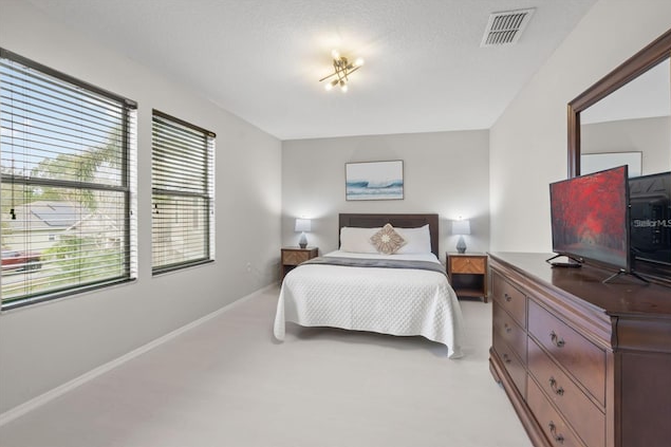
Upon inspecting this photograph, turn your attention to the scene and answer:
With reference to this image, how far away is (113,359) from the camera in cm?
249

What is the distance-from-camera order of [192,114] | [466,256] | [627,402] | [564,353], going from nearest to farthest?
[627,402] → [564,353] → [192,114] → [466,256]

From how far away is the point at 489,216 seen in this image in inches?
190

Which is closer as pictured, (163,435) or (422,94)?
(163,435)

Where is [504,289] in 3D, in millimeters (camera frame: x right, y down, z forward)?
(1130, 438, 2048)

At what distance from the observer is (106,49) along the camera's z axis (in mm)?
2440

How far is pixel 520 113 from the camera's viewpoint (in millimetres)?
3305

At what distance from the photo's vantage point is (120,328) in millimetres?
2550

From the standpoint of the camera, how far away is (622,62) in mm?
1653

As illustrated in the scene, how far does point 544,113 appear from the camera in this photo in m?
2.66

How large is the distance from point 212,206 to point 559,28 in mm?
3670

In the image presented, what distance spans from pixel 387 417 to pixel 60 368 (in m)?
2.23

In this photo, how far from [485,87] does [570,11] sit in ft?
4.03

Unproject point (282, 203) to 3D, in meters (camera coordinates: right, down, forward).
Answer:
(-0.97, -0.37, 5.65)

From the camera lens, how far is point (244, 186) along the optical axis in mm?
4419

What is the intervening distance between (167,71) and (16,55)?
1136 millimetres

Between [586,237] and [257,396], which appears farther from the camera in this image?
[257,396]

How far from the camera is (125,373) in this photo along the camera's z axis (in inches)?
93.7

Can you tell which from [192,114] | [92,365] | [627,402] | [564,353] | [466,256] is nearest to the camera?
[627,402]

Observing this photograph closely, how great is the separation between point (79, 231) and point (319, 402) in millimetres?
2146

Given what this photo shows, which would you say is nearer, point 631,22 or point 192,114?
point 631,22

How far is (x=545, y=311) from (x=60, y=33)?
3.47m

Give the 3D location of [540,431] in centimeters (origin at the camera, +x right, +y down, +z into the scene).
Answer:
(102, 104, 153)
